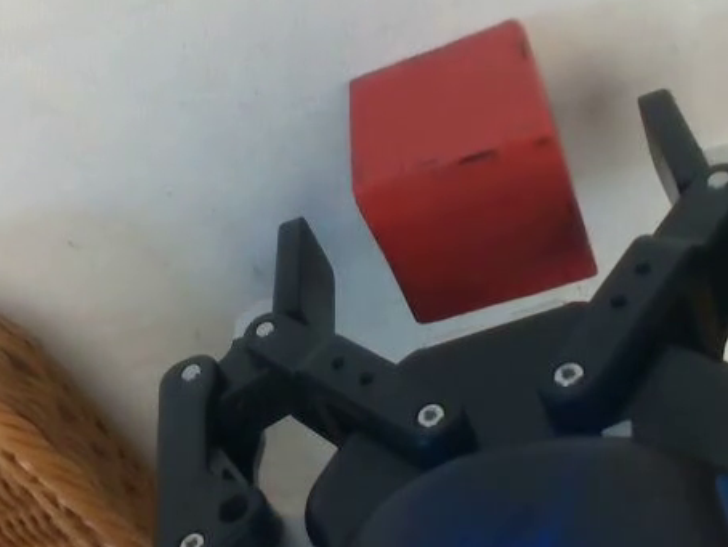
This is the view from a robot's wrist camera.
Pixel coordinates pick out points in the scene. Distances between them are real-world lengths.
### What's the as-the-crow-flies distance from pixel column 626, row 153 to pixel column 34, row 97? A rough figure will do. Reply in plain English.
About 0.17 metres, straight-line.

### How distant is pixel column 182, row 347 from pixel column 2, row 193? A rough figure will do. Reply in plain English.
It's about 0.08 metres.

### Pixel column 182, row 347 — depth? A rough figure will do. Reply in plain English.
Roughly 0.33 metres from the viewpoint.

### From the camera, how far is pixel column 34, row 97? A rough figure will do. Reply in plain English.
Estimated at 0.27 metres.

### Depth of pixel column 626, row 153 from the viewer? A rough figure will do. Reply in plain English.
About 0.28 metres.

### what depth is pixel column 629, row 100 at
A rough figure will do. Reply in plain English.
Estimated at 0.27 metres.

